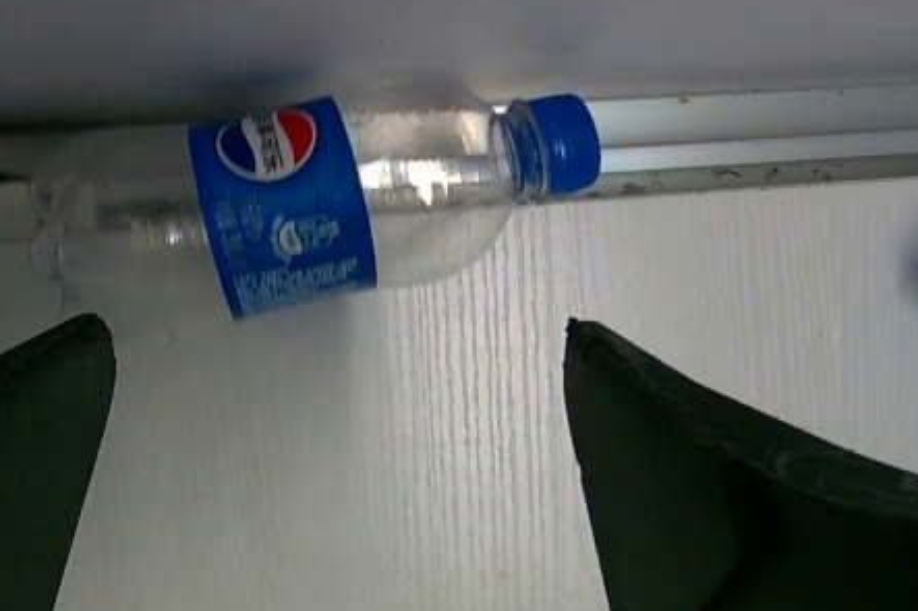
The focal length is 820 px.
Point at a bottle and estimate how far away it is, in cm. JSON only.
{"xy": [386, 185], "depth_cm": 23.0}
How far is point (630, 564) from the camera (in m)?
0.110
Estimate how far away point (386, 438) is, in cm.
27.1
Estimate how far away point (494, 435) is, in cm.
27.5
